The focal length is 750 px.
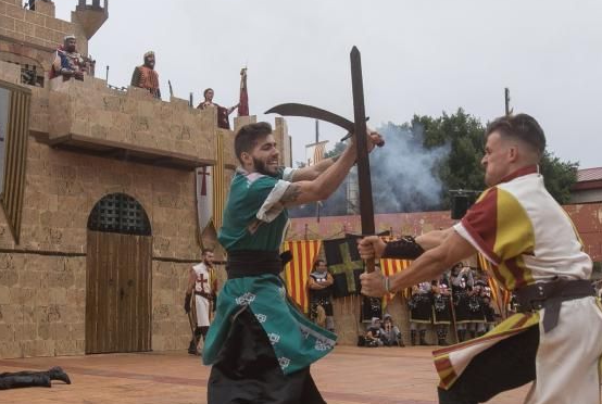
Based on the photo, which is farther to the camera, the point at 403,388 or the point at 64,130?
the point at 64,130

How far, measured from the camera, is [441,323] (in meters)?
17.2

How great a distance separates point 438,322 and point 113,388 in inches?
422

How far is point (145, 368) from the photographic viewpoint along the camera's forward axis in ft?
34.4

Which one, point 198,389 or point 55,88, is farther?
point 55,88

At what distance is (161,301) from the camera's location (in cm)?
1436

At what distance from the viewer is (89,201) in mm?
13293

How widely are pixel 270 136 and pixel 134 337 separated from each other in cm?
1066

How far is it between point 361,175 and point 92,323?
35.7 ft

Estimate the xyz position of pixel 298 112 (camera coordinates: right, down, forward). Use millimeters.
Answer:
(-15, -398, 3375)

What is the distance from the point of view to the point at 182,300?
1472 cm

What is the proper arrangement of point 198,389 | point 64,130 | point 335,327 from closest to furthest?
1. point 198,389
2. point 64,130
3. point 335,327

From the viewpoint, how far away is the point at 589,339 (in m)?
2.84

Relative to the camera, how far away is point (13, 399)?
6790 mm

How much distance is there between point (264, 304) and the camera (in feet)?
12.4

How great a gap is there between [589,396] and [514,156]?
3.23ft

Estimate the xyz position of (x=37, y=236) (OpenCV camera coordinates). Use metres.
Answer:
(-4.44, 0.58, 12.39)

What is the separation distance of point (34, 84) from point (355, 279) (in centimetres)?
775

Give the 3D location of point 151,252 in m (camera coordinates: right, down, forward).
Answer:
(-2.89, 0.98, 14.29)

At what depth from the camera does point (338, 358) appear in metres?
12.5

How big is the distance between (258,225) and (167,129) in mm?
10352

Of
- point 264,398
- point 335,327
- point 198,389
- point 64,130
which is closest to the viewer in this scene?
point 264,398

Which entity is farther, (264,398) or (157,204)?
(157,204)
